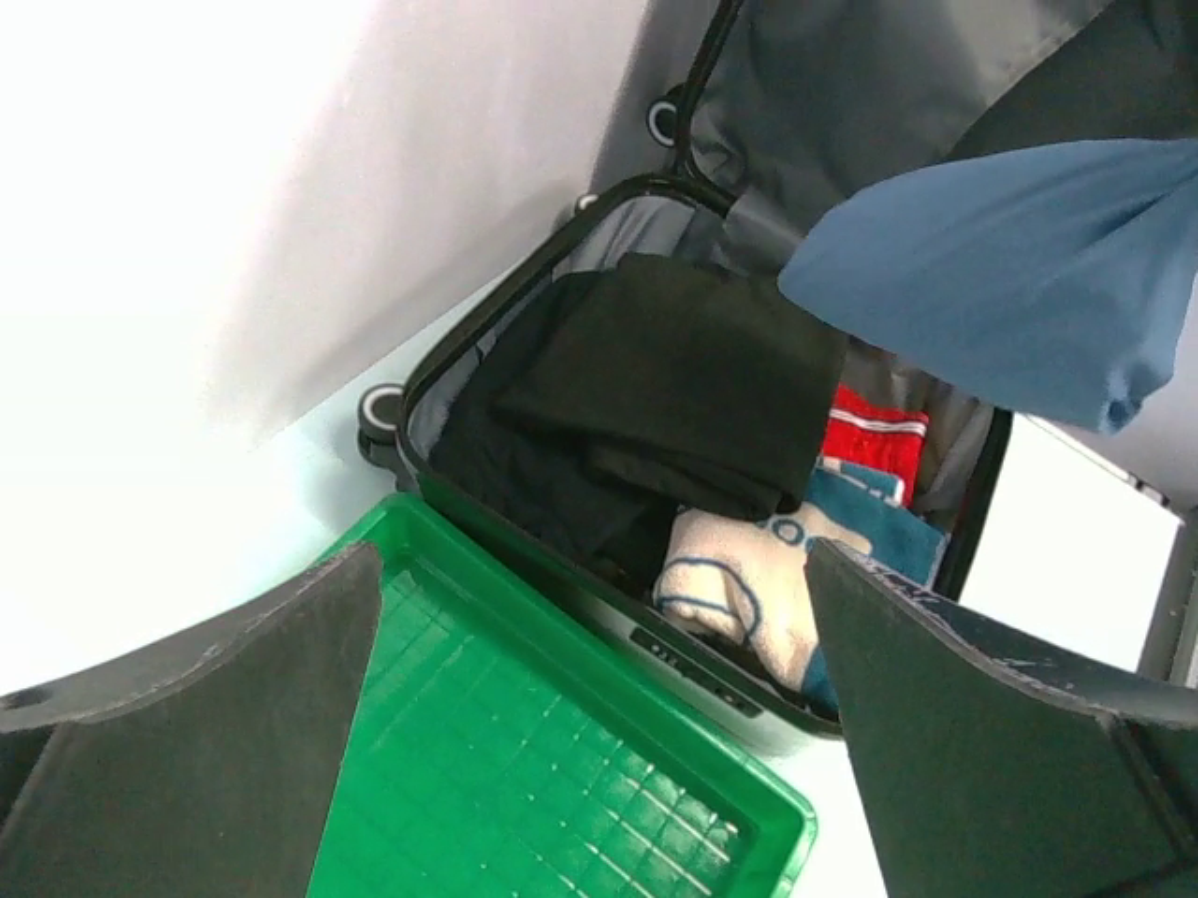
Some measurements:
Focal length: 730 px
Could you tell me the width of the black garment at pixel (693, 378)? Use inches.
Roughly 8.8 in.
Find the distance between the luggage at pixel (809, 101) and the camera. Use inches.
That's 26.4 in.
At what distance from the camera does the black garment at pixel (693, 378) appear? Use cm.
56.1 cm or so.
